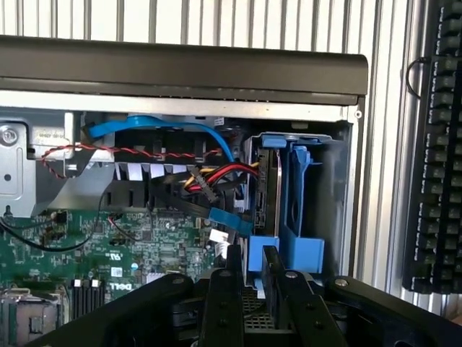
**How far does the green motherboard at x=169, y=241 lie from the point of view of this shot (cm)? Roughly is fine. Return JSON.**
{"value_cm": 34}

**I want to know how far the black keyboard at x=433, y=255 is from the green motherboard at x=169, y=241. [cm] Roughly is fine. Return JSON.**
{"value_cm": 32}

